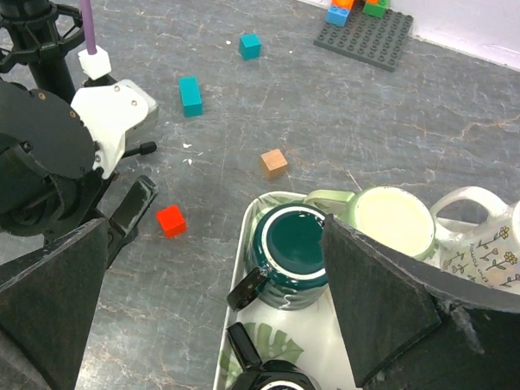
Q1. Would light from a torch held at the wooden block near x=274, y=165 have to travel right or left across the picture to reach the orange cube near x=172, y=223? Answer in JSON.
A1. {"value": "left"}

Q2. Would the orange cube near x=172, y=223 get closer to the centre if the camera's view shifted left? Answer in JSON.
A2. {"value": "yes"}

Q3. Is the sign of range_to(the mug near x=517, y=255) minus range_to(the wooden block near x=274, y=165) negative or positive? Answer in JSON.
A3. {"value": "negative"}

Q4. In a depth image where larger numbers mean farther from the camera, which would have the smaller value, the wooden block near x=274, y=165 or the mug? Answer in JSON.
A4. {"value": "the mug"}

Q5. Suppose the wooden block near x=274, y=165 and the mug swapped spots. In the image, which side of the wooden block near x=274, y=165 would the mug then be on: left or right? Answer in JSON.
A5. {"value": "left"}

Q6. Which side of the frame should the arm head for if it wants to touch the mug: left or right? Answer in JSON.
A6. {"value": "right"}

